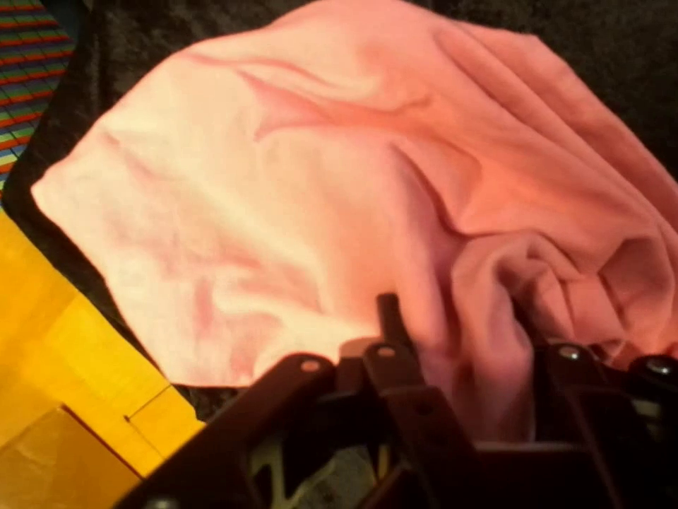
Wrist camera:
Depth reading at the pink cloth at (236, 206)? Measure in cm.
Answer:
17.1 centimetres
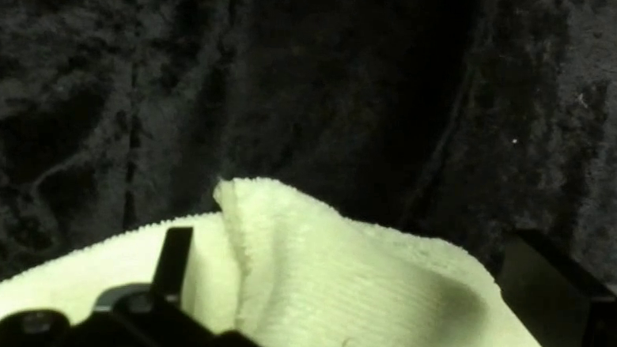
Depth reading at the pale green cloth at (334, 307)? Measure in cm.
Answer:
15.8 centimetres
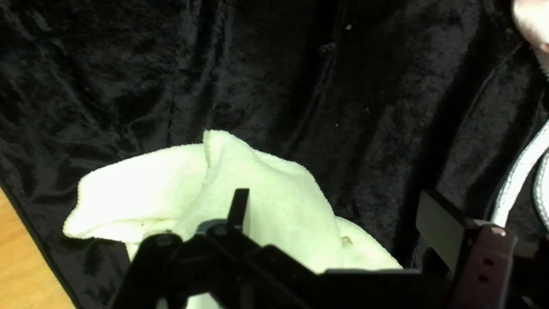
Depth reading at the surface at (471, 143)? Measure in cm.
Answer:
27.9 centimetres
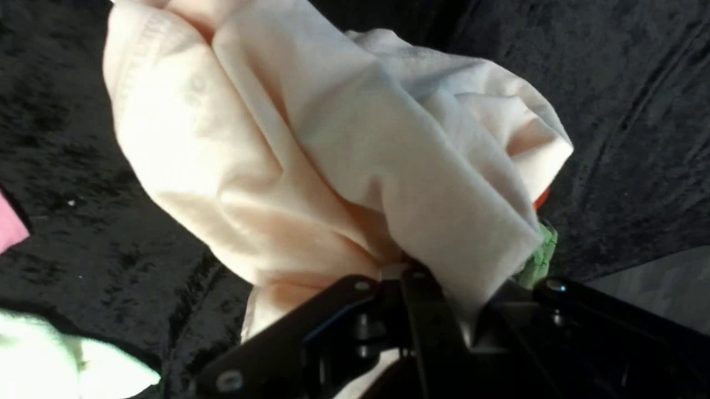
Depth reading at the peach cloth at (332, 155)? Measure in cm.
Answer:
14.0 centimetres
